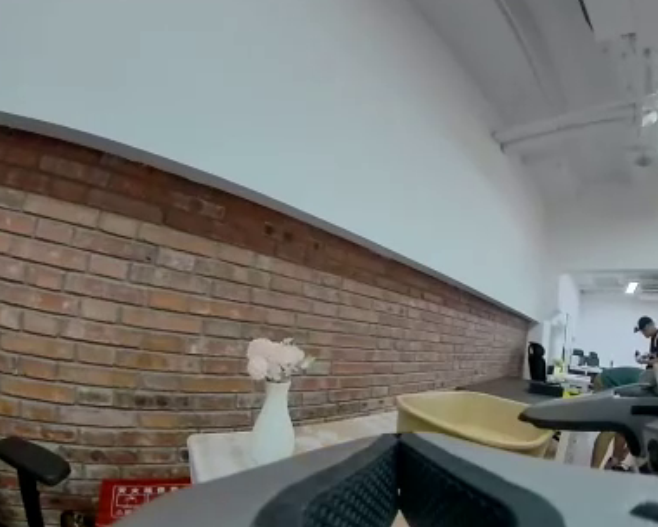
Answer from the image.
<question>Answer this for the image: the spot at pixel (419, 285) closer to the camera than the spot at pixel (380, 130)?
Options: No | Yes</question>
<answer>No</answer>
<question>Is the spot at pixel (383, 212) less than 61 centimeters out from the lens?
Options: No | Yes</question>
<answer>No</answer>
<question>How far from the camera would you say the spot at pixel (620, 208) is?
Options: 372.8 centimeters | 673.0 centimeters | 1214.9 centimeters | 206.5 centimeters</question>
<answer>206.5 centimeters</answer>
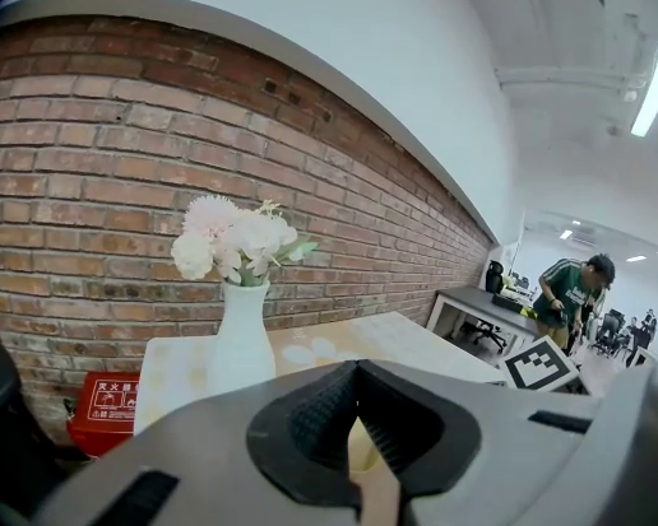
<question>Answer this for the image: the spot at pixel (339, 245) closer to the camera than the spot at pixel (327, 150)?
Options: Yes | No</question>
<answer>No</answer>
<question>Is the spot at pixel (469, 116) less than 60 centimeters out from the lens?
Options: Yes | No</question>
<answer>No</answer>
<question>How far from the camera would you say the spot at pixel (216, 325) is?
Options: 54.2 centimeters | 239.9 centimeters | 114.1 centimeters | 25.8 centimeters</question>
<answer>54.2 centimeters</answer>
